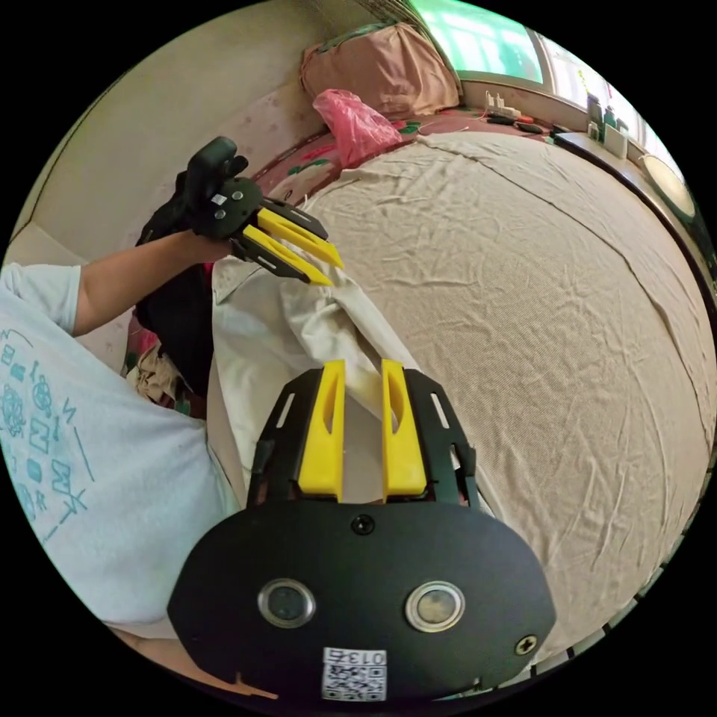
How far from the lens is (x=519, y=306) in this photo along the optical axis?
195 mm

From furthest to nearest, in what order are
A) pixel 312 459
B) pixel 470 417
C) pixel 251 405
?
pixel 251 405 → pixel 470 417 → pixel 312 459

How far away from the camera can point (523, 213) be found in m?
0.215

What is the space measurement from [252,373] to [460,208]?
0.412 metres

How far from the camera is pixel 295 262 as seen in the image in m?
0.187

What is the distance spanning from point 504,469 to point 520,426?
45 mm

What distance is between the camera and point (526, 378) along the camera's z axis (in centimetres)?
17.5

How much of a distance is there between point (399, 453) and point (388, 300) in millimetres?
220

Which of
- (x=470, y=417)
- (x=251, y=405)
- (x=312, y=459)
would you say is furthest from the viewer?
(x=251, y=405)

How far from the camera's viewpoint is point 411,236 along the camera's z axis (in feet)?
0.897

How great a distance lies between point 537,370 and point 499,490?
5.00 inches

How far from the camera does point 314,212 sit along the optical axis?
38.7 centimetres

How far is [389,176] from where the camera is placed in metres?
0.340

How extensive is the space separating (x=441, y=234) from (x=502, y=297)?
0.427 feet

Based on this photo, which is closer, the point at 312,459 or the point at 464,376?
the point at 312,459

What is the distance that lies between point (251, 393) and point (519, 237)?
0.441 m

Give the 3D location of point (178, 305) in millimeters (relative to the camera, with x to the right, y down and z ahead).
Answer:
(-410, -132, 351)

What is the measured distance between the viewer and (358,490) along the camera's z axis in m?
0.202

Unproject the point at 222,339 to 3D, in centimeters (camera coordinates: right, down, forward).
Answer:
(-23.1, -4.3, 30.4)

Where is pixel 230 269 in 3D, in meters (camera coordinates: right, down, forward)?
(-0.276, -0.202, 0.366)

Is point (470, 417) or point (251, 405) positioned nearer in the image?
point (470, 417)

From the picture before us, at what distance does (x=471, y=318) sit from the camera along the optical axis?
213mm

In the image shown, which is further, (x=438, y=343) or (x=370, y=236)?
(x=370, y=236)
